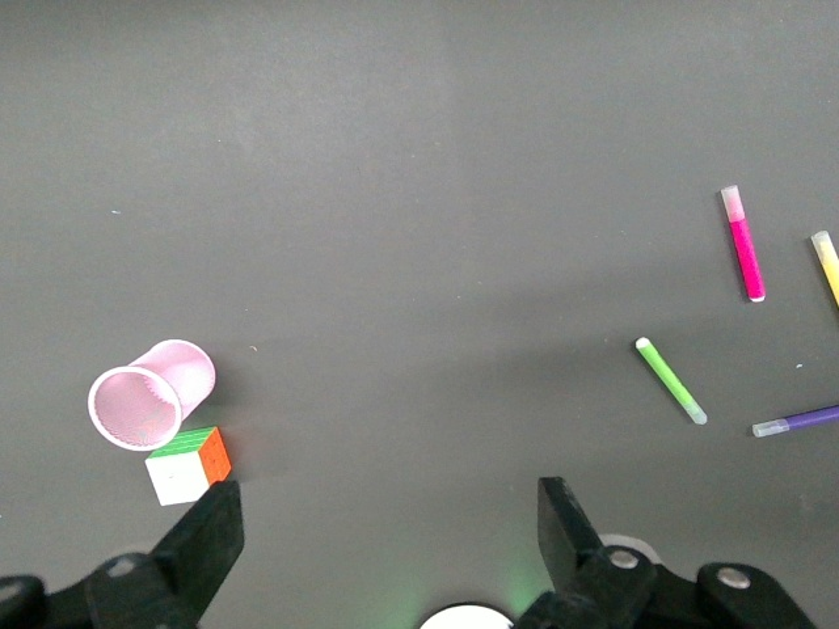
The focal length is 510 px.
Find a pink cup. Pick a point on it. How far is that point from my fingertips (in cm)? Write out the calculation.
Where the fingertips would meet: pixel (391, 512), depth ≈ 16.4 cm
Pink cup: pixel (140, 400), depth ≈ 52.2 cm
Forward = object depth - fingertip depth = 52.2 - 16.4 = 35.8 cm
Right of the fingertips ≈ -28.2 cm
Down from the fingertips ≈ 2.1 cm
Straight-line distance = √(forward² + right² + down²) = √(35.8² + (-28.2)² + 2.1²) = 45.6 cm
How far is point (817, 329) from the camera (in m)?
0.574
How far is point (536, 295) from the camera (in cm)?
56.4
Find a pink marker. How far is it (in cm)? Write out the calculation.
Location: (743, 245)
Opposite edges: (729, 186), (758, 302)
Size in the image = √((758 - 729)² + (302 - 186)²) = 120 px
Physical size ≈ 13.2 cm
Depth = focal length · physical size / size in the image = 510 · 13.2 / 120 = 56.1 cm
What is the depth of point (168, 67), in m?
0.501
